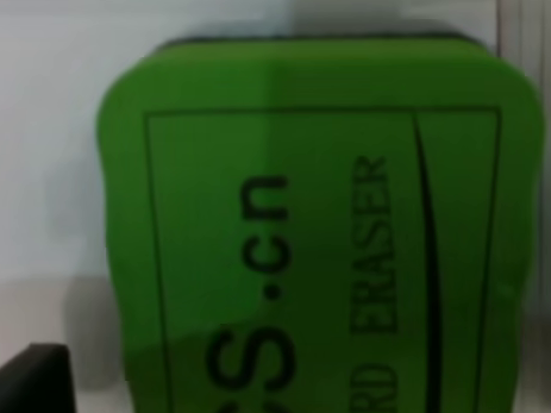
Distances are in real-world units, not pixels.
distance from point (x=444, y=30) to point (x=507, y=176) is roughly 2.7 cm
The camera sees point (x=70, y=62) at a depth of 12.1 cm.
Measured from the camera, point (x=177, y=162) is 10.5 cm away.
Seen from the camera, point (x=484, y=10) lies at a depth of 11.4 cm.
Point (x=319, y=364) lies at roughly 11.5 cm from the camera.
Point (x=70, y=62) and point (x=484, y=10) are 6.8 cm apart.
Relative to the camera, point (x=507, y=176) sits at a depth of 10.3 cm.
The depth of point (x=444, y=30) is 11.5 cm.
